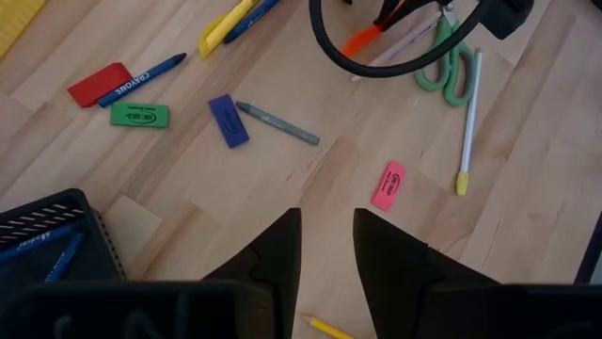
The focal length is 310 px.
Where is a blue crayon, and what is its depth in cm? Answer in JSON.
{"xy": [141, 80], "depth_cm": 27.1}
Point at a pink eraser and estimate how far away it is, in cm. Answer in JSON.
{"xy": [388, 185], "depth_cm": 31.6}
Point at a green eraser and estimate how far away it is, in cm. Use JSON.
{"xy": [138, 114], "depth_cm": 26.7}
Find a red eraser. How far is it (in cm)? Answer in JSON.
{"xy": [100, 84], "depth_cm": 26.3}
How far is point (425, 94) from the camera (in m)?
0.344
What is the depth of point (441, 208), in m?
0.334
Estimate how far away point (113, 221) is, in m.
0.259
